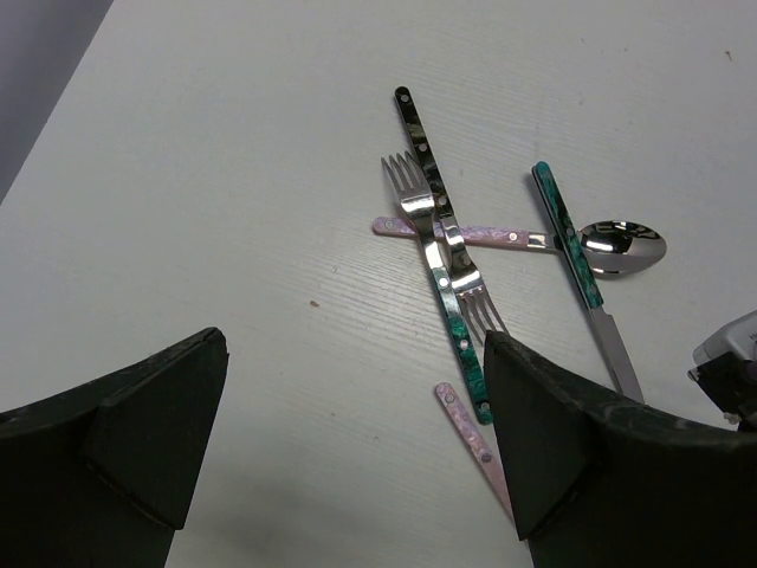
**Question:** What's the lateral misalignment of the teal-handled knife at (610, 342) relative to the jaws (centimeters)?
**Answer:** 17.8 cm right

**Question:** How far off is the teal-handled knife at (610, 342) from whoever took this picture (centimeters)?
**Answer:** 33.1 cm

